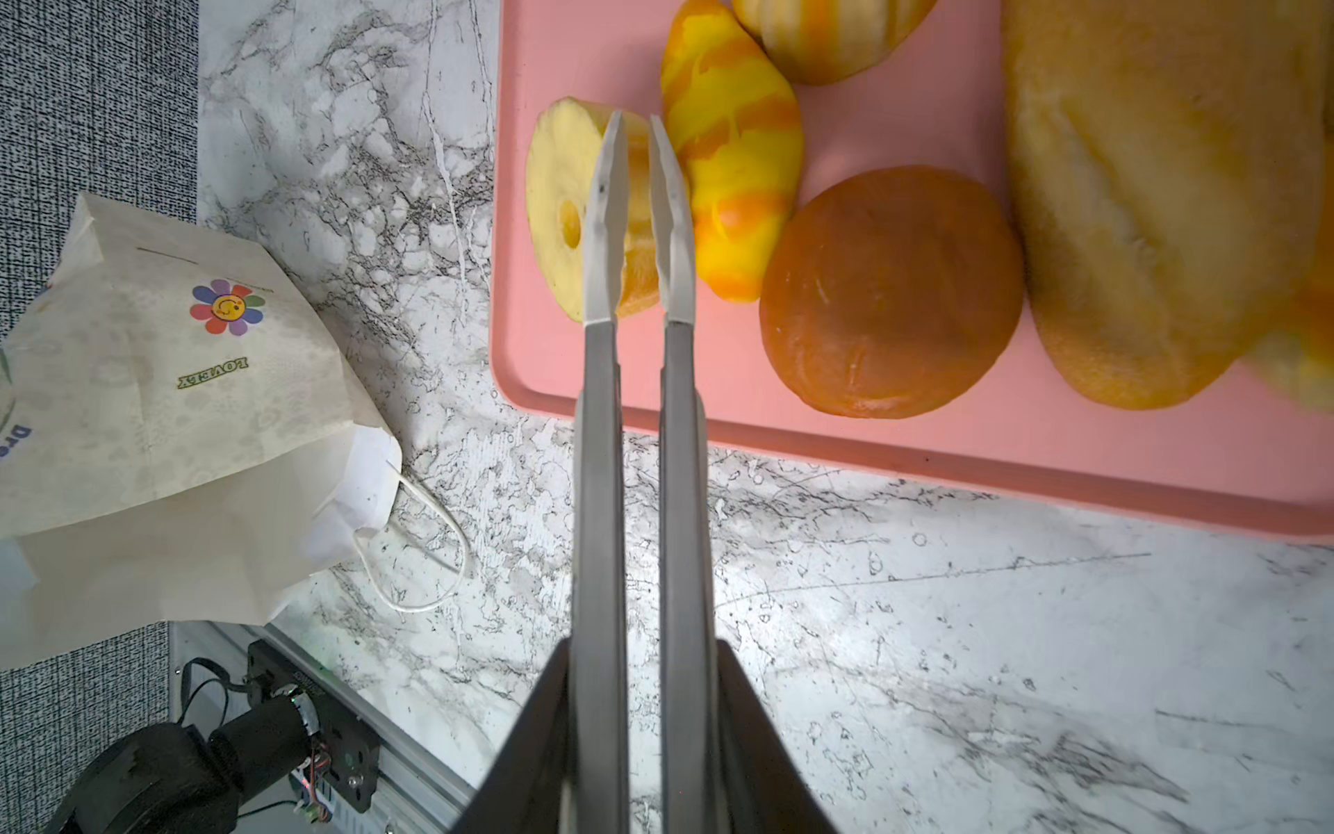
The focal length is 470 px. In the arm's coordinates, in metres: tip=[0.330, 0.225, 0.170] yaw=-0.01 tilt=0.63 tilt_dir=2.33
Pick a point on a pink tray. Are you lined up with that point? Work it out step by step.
Pink tray: at (939, 446)
Where the gripper would land if lowered vertically: (641, 667)
Offset right in the picture ≈ 0.067 m
Offset up in the picture ≈ 0.030 m
Picture right, in the arm's axes = (cos(yaw), sin(yaw)) = (cos(-0.01), sin(-0.01)) = (1.000, -0.010)
Picture up, in the arm's axes = (-sin(yaw), cos(yaw)) = (0.010, 1.000)
Move = offset right · picture right + offset up · picture up = 0.067 · (1.000, -0.010) + 0.030 · (0.010, 1.000) = (0.067, 0.029) m
Target = tip + move = (0.330, 0.225) + (0.067, 0.029) = (0.397, 0.254) m
Length of the move = √(0.067² + 0.029²) = 0.073 m
Lined up (within 0.02 m)? 0.073 ≥ 0.02, so no
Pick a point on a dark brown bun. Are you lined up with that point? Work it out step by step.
Dark brown bun: at (891, 290)
Where the gripper would land if lowered vertically: (641, 667)
Offset right in the picture ≈ 0.046 m
Offset up in the picture ≈ 0.085 m
Picture right, in the arm's axes = (cos(yaw), sin(yaw)) = (cos(-0.01), sin(-0.01)) = (1.000, -0.010)
Picture up, in the arm's axes = (-sin(yaw), cos(yaw)) = (0.010, 1.000)
Move = offset right · picture right + offset up · picture up = 0.046 · (1.000, -0.010) + 0.085 · (0.010, 1.000) = (0.047, 0.085) m
Target = tip + move = (0.330, 0.225) + (0.047, 0.085) = (0.377, 0.310) m
Length of the move = √(0.047² + 0.085²) = 0.097 m
Lined up (within 0.02 m)? 0.097 ≥ 0.02, so no
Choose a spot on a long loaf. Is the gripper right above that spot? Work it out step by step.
Long loaf: at (1155, 203)
Where the gripper would land if lowered vertically: (641, 667)
Offset right in the picture ≈ 0.113 m
Offset up in the picture ≈ 0.102 m
Picture right, in the arm's axes = (cos(yaw), sin(yaw)) = (cos(-0.01), sin(-0.01)) = (1.000, -0.010)
Picture up, in the arm's axes = (-sin(yaw), cos(yaw)) = (0.010, 1.000)
Move = offset right · picture right + offset up · picture up = 0.113 · (1.000, -0.010) + 0.102 · (0.010, 1.000) = (0.114, 0.101) m
Target = tip + move = (0.330, 0.225) + (0.114, 0.101) = (0.444, 0.326) m
Length of the move = √(0.114² + 0.101²) = 0.152 m
Lined up (within 0.02 m)? 0.152 ≥ 0.02, so no
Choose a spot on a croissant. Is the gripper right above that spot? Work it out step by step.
Croissant: at (738, 172)
Where the gripper would land if lowered vertically: (641, 667)
Offset right in the picture ≈ -0.011 m (measured in the arm's xy plane; from this camera angle, the point appears right of the landing spot)
Offset up in the picture ≈ 0.139 m
Picture right, in the arm's axes = (cos(yaw), sin(yaw)) = (cos(-0.01), sin(-0.01)) = (1.000, -0.010)
Picture up, in the arm's axes = (-sin(yaw), cos(yaw)) = (0.010, 1.000)
Move = offset right · picture right + offset up · picture up = -0.011 · (1.000, -0.010) + 0.139 · (0.010, 1.000) = (-0.010, 0.139) m
Target = tip + move = (0.330, 0.225) + (-0.010, 0.139) = (0.320, 0.364) m
Length of the move = √((-0.010)² + 0.139²) = 0.139 m
Lined up (within 0.02 m)? 0.139 ≥ 0.02, so no
